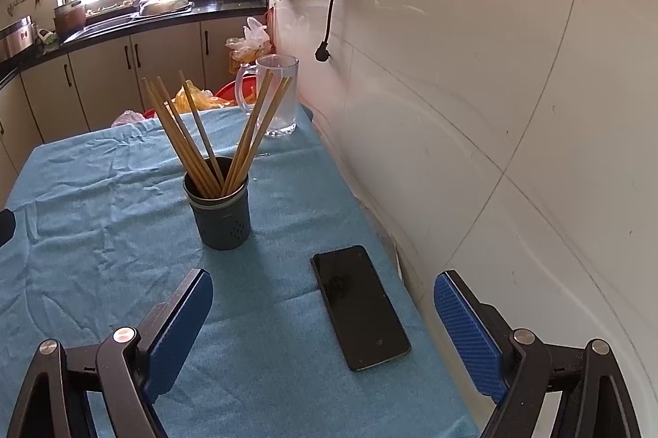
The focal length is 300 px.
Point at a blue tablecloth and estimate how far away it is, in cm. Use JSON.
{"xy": [96, 203], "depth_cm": 41.5}
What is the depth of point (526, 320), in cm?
31.2
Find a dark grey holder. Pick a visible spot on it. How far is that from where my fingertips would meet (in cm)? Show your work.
Where the fingertips would meet: at (325, 272), depth ≈ 12.9 cm
Dark grey holder: at (223, 215), depth ≈ 34.6 cm
Ahead = object depth - fingertip depth = 34.6 - 12.9 = 21.7 cm
Right of the fingertips ≈ -11.8 cm
Down from the fingertips ≈ -0.5 cm
Distance = √(ahead² + right² + down²) = √(21.7² + (-11.8)² + (-0.5)²) = 24.7 cm
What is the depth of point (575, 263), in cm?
24.1
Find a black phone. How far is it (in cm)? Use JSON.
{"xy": [358, 305], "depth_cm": 34.5}
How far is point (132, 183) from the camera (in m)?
0.461
